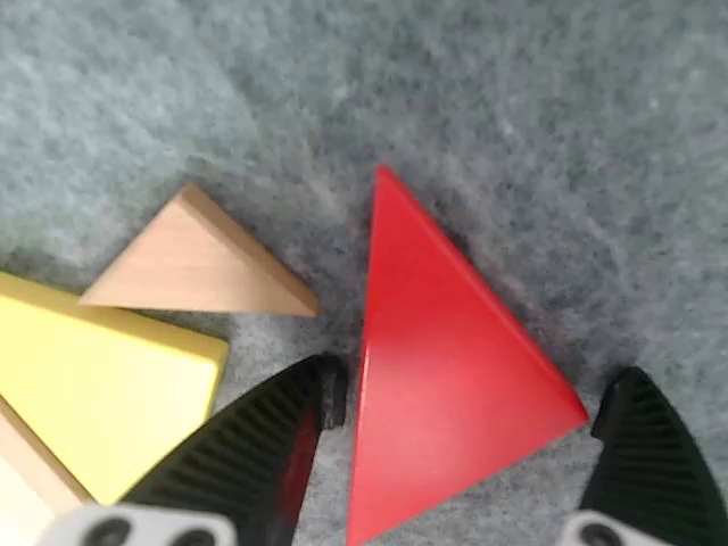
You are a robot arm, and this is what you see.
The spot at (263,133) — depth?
Its depth is about 9.5 cm.
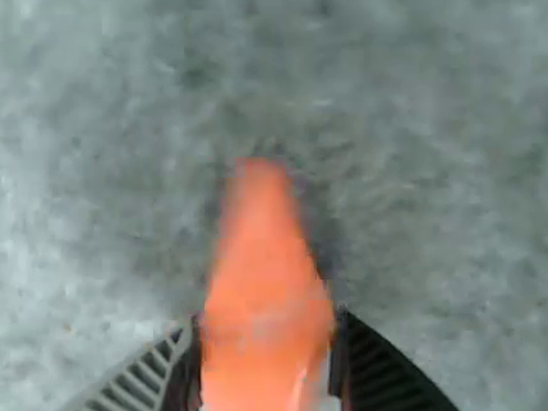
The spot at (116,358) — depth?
Its depth is about 11.8 cm.
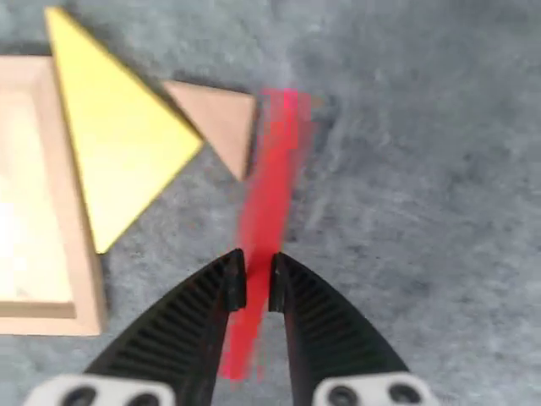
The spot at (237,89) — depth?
Its depth is about 15.1 cm.
